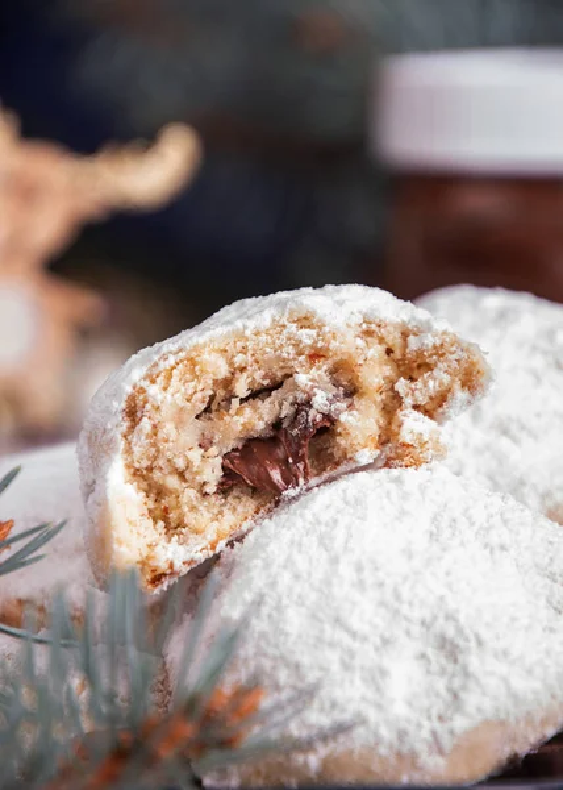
Input: The chocolate filling at pixel (276,456), length end to end?
Output: 1.5cm.
Input: Estimate the physical length of the broken cookie half at pixel (261,420) from the picture.
1) 7.2cm 2) 2.7cm 3) 1.6cm 4) 4.4cm
Output: 4) 4.4cm
